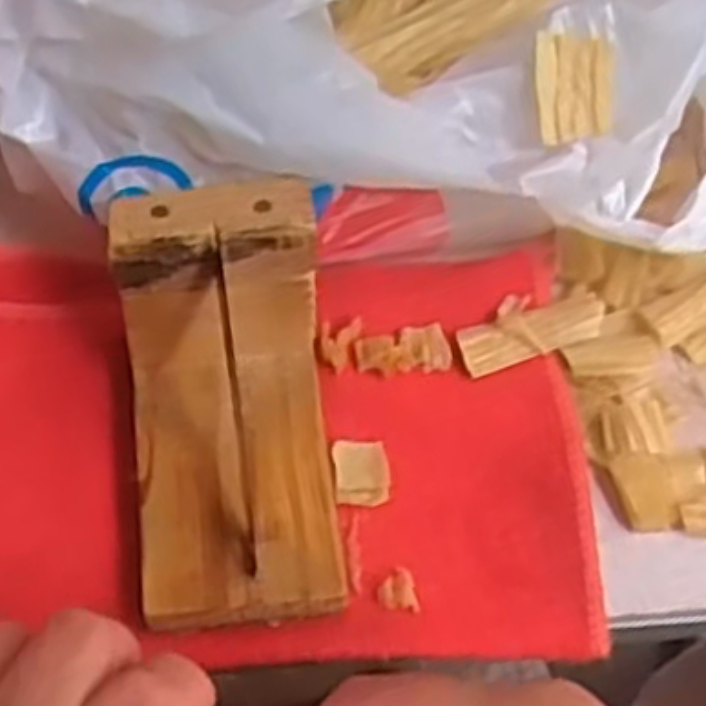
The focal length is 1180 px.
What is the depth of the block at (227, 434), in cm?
34.7
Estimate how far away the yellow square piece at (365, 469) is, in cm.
37.8
